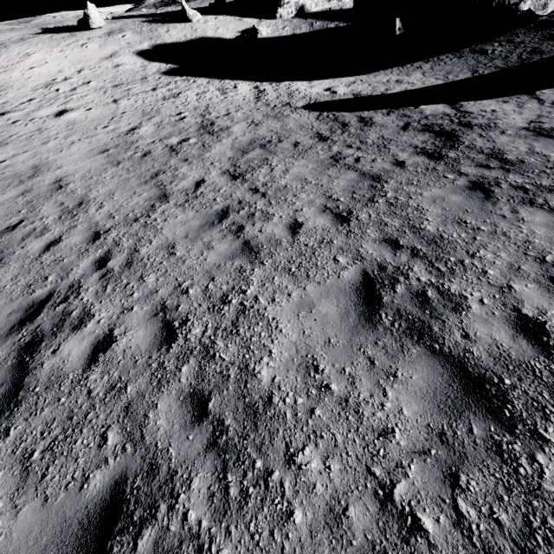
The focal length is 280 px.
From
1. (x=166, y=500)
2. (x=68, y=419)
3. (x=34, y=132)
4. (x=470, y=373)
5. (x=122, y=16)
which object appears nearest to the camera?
(x=166, y=500)

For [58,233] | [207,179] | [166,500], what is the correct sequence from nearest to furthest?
[166,500] → [58,233] → [207,179]

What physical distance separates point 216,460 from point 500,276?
4.52 metres

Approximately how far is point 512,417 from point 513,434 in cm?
17

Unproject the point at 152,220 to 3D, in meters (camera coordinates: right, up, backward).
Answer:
(-3.13, 1.43, -6.98)

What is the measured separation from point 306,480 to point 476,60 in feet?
77.8

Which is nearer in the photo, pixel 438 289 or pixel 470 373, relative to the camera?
pixel 470 373

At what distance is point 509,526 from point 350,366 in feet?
5.76

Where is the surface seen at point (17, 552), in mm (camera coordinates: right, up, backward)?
(-2376, -2527, -2539)

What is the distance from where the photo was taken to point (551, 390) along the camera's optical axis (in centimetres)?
285

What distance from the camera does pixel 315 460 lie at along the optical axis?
2697 millimetres

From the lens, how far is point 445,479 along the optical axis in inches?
96.7

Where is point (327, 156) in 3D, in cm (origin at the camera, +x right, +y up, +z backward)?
(164, 391, -897)

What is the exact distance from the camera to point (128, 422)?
10.7 feet

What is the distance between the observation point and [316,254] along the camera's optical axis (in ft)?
16.9

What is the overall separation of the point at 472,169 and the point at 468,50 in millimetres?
18702

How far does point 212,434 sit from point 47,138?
1600 cm

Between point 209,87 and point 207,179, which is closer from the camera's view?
point 207,179

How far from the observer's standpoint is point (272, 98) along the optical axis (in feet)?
54.6

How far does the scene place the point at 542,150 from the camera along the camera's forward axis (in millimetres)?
7082

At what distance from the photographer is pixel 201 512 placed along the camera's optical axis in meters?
2.54

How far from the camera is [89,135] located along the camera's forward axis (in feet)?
42.0

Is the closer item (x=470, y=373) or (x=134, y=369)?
(x=470, y=373)
